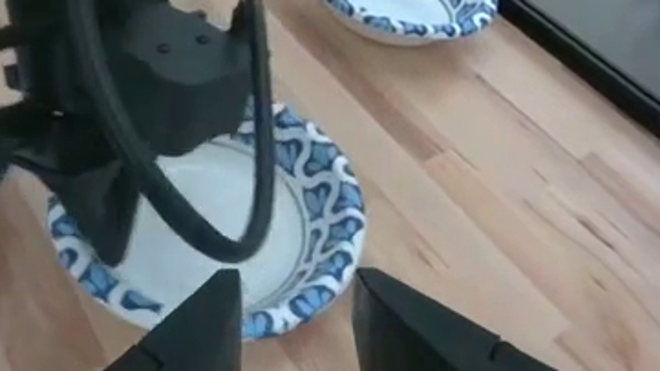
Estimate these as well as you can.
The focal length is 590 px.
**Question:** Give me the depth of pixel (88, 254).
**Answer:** 0.282 m

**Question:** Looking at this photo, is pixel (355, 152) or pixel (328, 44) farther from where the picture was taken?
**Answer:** pixel (328, 44)

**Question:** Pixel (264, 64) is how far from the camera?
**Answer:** 0.232 m

